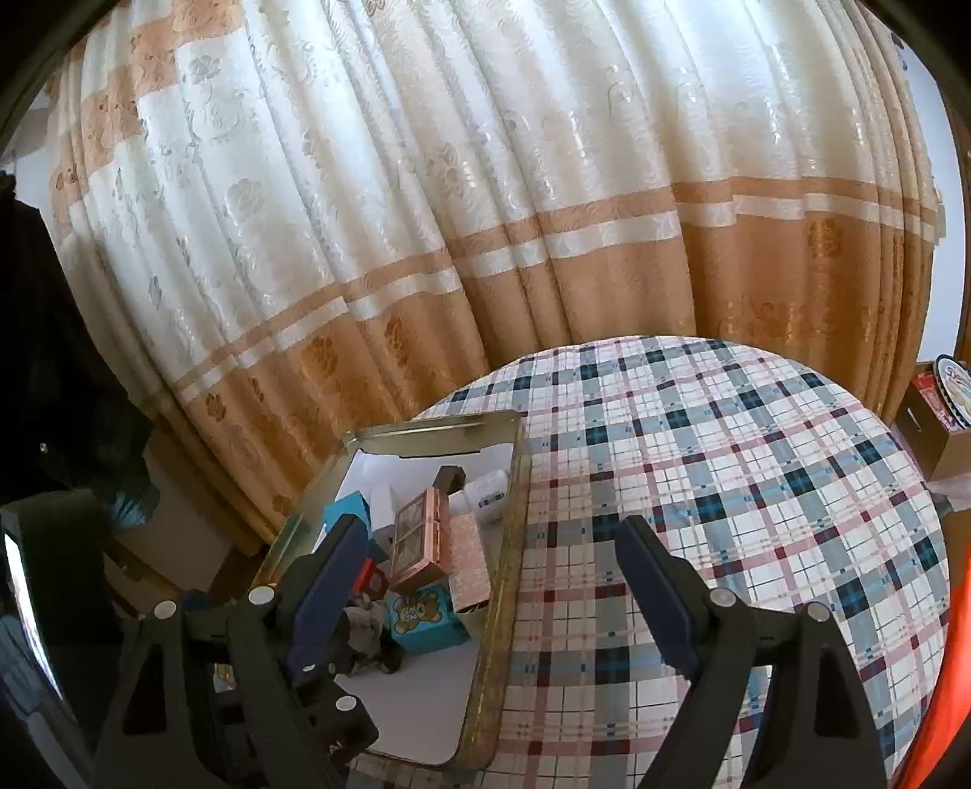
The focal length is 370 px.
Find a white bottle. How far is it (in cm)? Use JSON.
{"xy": [483, 497], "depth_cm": 27.3}
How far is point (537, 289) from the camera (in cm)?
49.5
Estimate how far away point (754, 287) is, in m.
0.484
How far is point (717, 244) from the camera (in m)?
0.402
